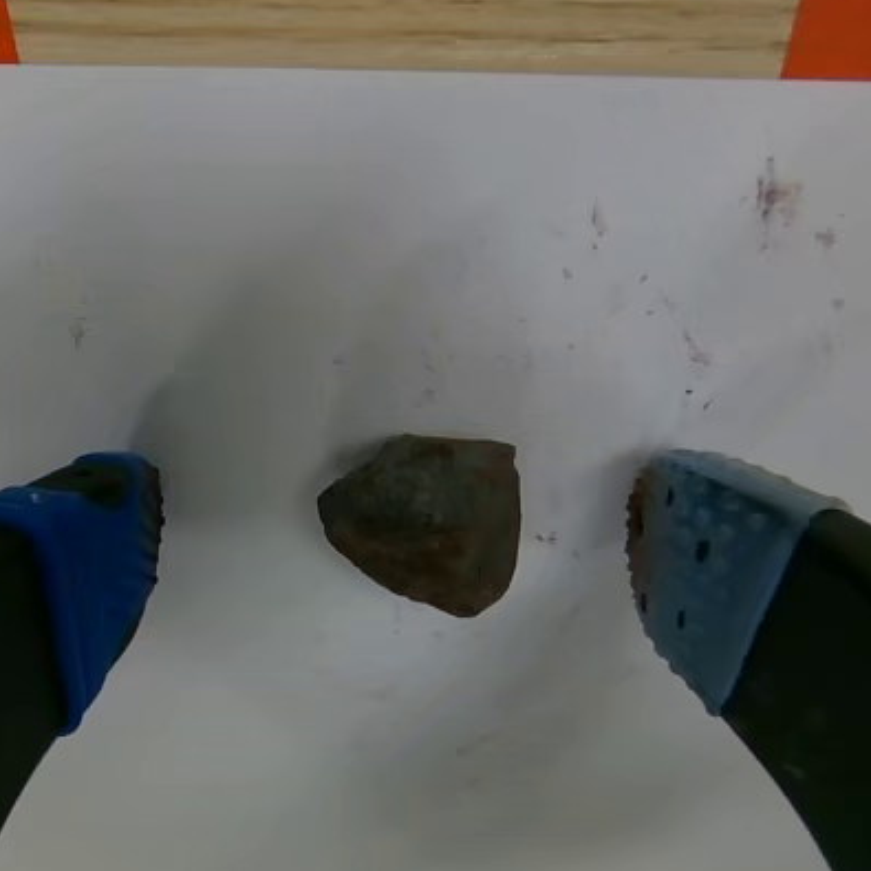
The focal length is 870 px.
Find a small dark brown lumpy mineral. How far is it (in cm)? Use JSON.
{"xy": [424, 523], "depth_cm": 9.8}
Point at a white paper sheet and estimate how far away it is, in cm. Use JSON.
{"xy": [272, 217], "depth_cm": 10.1}
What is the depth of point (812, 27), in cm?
9.1
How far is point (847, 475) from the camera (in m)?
0.117
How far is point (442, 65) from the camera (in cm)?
9.3
